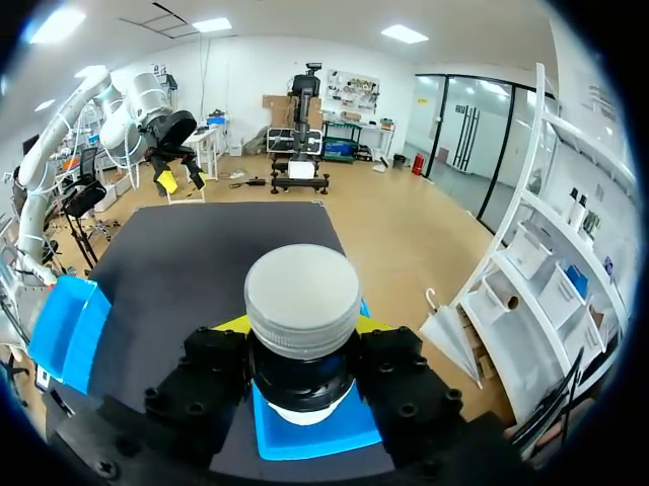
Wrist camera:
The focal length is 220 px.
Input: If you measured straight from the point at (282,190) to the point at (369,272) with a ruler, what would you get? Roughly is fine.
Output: Best guess: 1502 millimetres.
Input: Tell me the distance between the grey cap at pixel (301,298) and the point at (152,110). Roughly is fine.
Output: Close to 495 millimetres.
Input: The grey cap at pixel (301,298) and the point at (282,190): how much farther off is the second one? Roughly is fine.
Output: Something like 2470 millimetres.
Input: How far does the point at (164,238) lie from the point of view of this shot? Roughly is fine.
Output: It's about 490 millimetres away.
